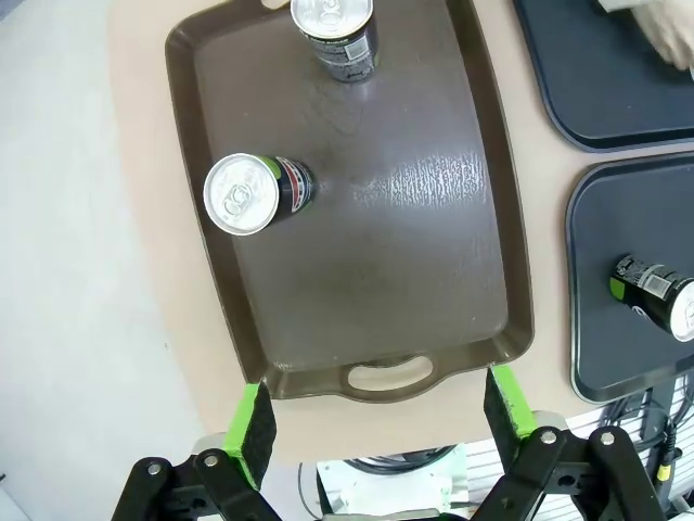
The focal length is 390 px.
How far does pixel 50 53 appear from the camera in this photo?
346mm

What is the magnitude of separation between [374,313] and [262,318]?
11.2 centimetres

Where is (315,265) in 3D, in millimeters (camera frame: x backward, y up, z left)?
(-368, 0, 30)

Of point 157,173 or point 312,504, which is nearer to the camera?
point 157,173

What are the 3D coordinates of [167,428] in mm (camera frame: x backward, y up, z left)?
(-445, -211, 233)

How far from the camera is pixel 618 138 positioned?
1.024ft

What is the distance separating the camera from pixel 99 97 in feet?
1.152

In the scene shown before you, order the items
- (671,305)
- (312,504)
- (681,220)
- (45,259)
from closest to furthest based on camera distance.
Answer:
1. (671,305)
2. (681,220)
3. (45,259)
4. (312,504)

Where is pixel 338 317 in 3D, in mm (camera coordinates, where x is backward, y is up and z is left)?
(-378, -50, 7)

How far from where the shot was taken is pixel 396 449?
414mm

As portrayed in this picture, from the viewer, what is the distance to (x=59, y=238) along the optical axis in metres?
0.398

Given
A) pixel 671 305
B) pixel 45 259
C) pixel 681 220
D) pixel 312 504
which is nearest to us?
pixel 671 305

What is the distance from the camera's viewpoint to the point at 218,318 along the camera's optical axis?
39.6 centimetres

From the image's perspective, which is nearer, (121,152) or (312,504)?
(121,152)

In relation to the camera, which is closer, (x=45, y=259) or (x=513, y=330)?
(x=513, y=330)

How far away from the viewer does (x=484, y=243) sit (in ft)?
1.142

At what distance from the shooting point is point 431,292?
1.193ft

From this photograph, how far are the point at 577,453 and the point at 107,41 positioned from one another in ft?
1.691

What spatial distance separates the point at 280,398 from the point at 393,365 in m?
0.119

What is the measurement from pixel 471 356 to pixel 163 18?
472mm

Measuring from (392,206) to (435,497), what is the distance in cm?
51.5

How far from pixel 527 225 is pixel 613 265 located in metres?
0.110

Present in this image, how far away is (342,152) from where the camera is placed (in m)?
0.342
